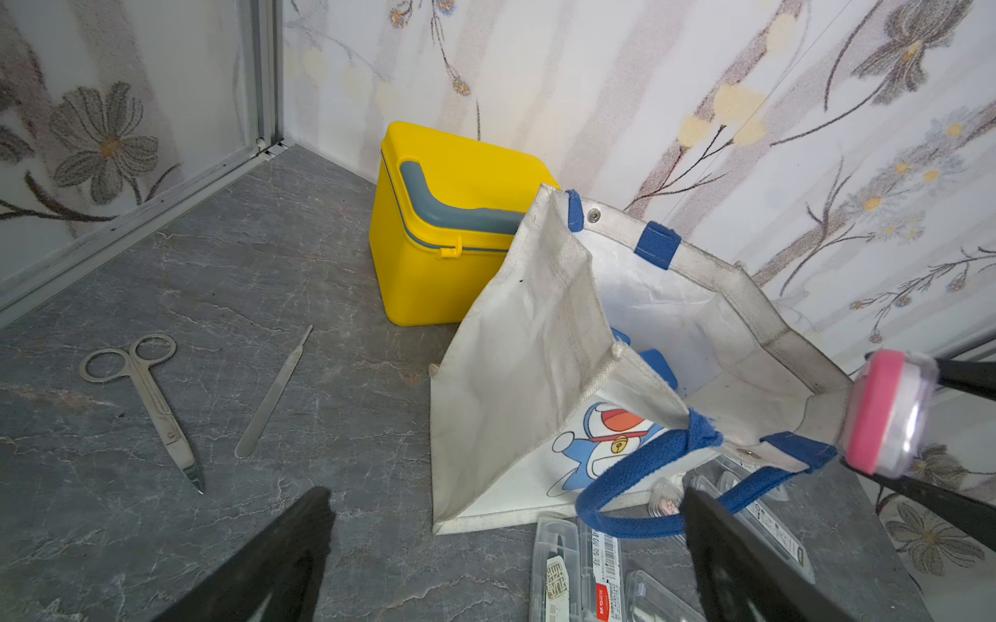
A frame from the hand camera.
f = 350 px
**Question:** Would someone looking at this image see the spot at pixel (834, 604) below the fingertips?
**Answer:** Yes.

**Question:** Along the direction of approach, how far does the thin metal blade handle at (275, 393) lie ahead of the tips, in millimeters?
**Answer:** About 170 mm.

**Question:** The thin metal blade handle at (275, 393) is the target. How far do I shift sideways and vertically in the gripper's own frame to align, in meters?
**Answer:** Go 0.196 m to the left and 0.106 m down.

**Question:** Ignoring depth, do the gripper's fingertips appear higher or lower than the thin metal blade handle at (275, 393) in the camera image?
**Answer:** The gripper's fingertips are lower in the camera image.

